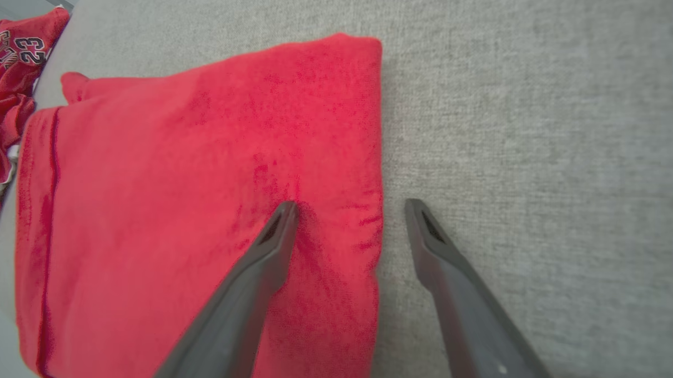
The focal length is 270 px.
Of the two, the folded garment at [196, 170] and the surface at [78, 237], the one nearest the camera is the folded garment at [196, 170].
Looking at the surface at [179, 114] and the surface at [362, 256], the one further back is the surface at [179, 114].
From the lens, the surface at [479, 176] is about 0.09 m away.
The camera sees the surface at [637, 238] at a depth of 0.07 m.
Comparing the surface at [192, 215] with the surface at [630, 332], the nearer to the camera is the surface at [630, 332].
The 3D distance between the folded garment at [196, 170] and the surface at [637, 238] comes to 0.15 m.
